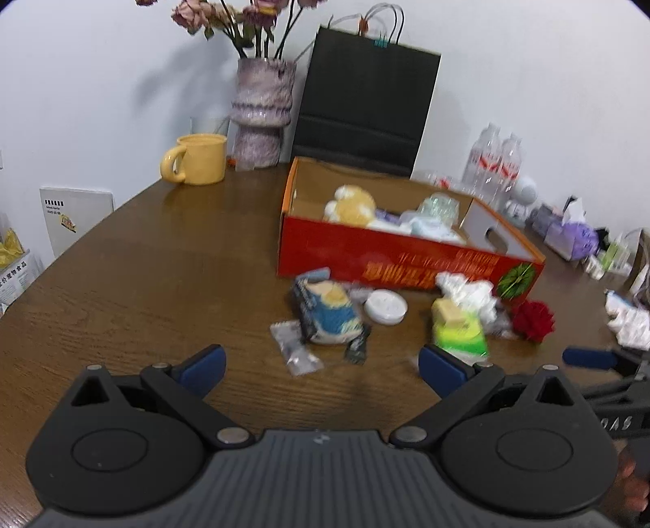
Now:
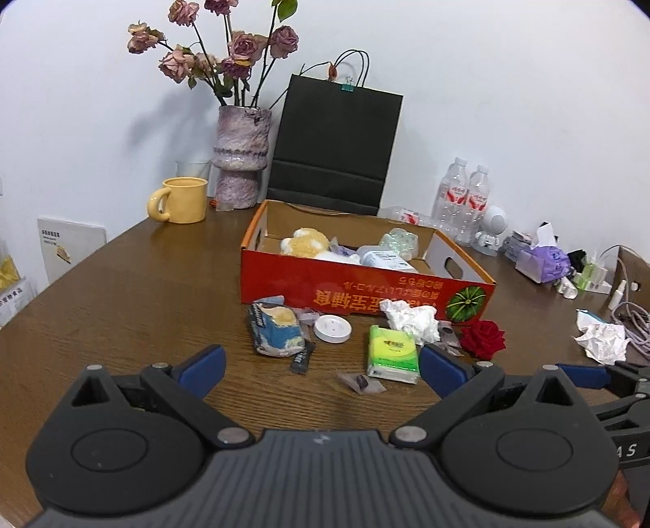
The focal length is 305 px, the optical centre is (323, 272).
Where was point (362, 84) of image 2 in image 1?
[396, 41]
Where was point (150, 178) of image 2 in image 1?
[161, 137]
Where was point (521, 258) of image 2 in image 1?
[550, 232]
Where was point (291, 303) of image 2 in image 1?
[337, 277]
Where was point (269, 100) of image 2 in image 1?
[293, 53]
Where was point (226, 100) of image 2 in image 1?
[246, 51]
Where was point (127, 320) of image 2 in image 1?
[144, 302]
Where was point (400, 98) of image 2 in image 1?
[438, 58]
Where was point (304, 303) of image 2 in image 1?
[352, 277]
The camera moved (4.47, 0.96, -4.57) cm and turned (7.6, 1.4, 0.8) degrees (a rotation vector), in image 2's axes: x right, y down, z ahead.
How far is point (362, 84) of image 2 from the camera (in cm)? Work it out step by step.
Match in image 1: (396, 41)
Lens distortion: too large to triangulate
Depth by eye: about 65.4 cm
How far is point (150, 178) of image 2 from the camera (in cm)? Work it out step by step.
Match in image 1: (161, 137)
Lens distortion: too large to triangulate
Depth by eye: about 76.5 cm
